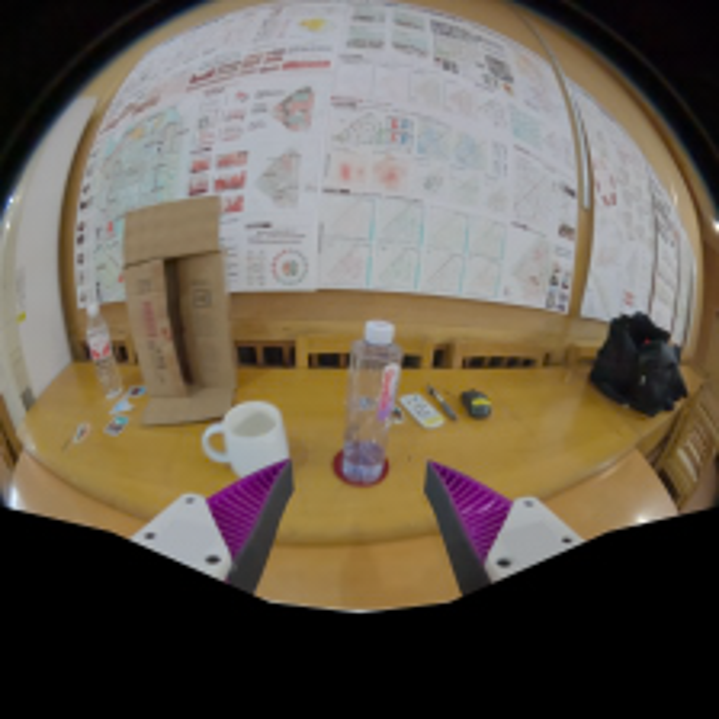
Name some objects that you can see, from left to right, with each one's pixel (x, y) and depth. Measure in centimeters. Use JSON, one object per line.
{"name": "cardboard box", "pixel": [178, 303], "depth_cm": 47.7}
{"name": "white mug", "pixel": [255, 431], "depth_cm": 38.6}
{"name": "clear plastic bottle", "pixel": [373, 383], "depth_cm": 30.7}
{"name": "wooden chair", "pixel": [418, 354], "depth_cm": 73.9}
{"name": "wooden chair", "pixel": [463, 354], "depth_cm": 76.0}
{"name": "tape measure", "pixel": [476, 402], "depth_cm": 54.7}
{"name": "wooden chair", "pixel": [579, 354], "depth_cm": 84.8}

